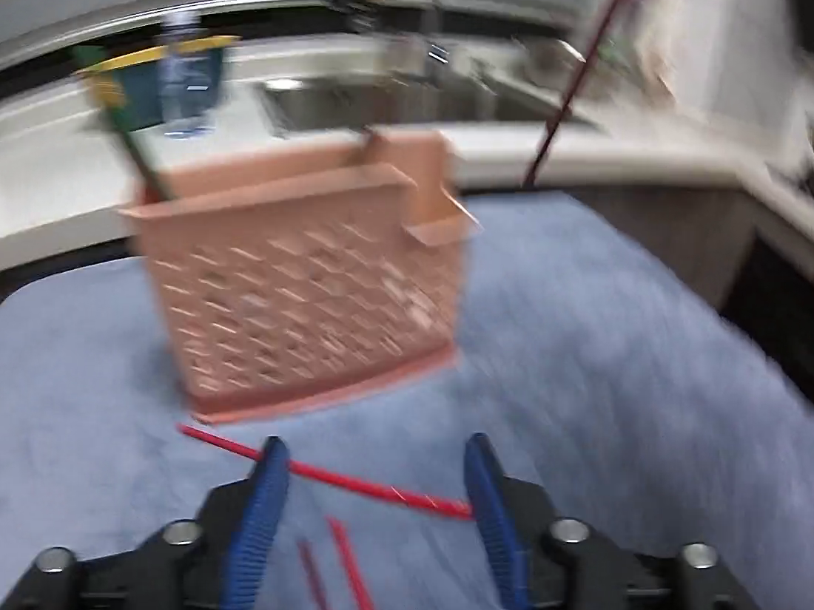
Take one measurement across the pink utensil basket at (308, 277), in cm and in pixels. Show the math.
Physical size ~ 15.6 cm
Edges: (277, 147), (357, 392)
Size in the image = sqrt((357 - 277)**2 + (392 - 147)**2) = 258 px
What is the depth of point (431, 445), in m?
0.26
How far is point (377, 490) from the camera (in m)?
0.23
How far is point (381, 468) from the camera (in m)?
0.24
